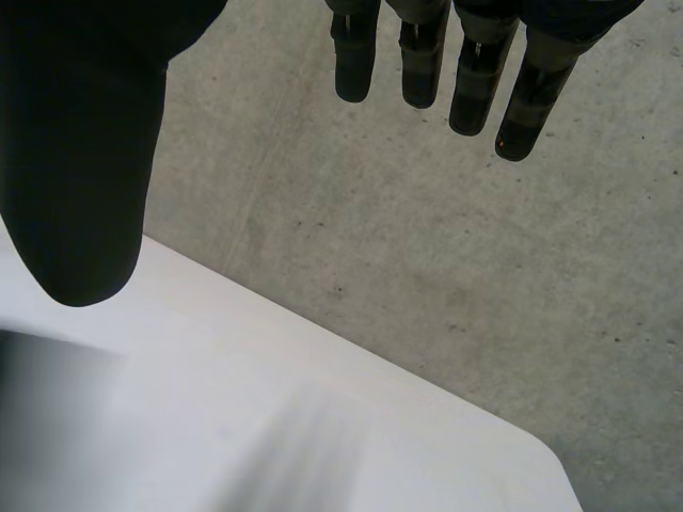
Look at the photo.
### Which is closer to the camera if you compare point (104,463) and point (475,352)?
point (104,463)

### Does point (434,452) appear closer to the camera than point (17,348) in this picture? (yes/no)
no

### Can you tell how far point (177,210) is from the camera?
approximately 77.5 cm

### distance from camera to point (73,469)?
approximately 33.2 cm

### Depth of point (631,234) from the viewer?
approximately 62.3 cm

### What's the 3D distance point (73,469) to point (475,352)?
approximately 58.0 cm

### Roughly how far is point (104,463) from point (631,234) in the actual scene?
approximately 72.0 cm

